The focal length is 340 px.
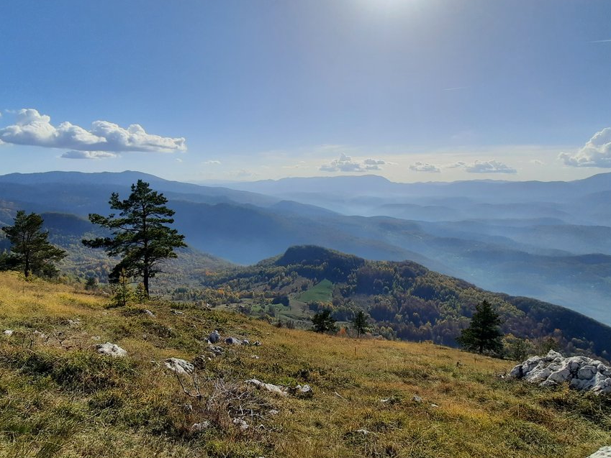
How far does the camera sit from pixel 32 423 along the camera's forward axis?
19.3ft

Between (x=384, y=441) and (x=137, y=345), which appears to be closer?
(x=384, y=441)

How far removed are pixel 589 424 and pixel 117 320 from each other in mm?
18918

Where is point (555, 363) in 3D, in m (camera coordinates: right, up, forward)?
(11.51, -6.28, 16.66)

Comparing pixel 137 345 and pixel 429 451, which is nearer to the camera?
pixel 429 451

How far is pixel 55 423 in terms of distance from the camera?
6.06m

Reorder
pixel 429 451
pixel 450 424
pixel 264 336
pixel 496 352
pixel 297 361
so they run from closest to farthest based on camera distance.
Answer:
pixel 429 451 → pixel 450 424 → pixel 297 361 → pixel 264 336 → pixel 496 352

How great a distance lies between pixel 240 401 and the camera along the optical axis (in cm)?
914

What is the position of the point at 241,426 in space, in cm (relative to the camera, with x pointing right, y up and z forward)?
(-155, -463, 797)

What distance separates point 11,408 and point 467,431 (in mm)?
10998

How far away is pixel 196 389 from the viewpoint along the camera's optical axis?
917cm

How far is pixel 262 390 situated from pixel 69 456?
6374 mm

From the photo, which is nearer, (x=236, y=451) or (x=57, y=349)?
(x=236, y=451)

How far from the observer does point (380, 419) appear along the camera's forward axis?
10086 mm

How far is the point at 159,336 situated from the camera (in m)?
16.0

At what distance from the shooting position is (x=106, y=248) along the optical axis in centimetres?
2887

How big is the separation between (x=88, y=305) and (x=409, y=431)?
62.0 feet

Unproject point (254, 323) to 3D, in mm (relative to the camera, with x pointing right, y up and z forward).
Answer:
(-4493, -8018, 28582)

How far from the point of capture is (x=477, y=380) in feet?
57.0

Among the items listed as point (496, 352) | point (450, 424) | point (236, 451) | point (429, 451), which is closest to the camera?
point (236, 451)

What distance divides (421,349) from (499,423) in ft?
63.0

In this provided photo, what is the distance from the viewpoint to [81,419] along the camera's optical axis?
655 cm

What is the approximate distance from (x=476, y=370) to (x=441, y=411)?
10.8 m
